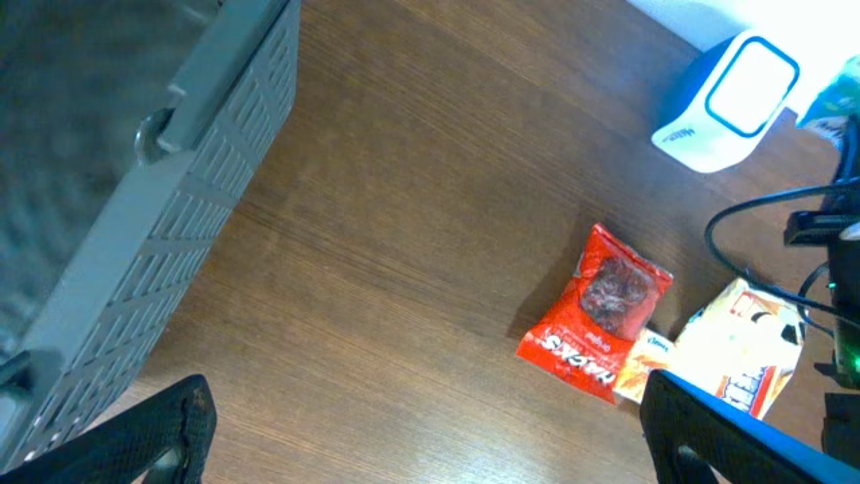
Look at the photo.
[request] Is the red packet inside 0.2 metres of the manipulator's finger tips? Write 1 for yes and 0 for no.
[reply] 0
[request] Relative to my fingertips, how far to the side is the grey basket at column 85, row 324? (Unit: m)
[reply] 0.118 metres to the left
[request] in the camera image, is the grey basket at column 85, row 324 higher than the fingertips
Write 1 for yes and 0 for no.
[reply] 1
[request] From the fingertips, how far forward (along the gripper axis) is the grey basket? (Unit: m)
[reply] Around 0.050 metres
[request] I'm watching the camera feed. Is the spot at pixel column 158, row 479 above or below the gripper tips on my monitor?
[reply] Below
